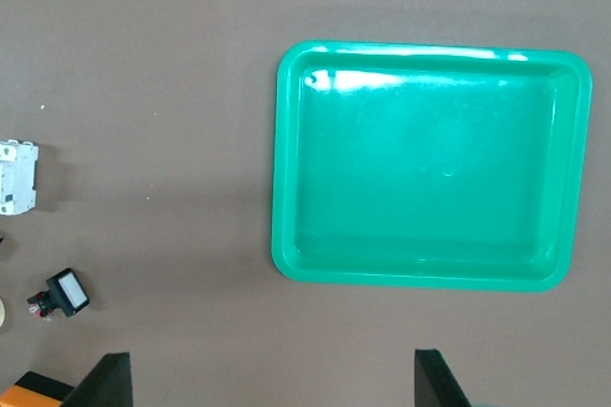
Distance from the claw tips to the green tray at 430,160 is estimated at 42 centimeters.
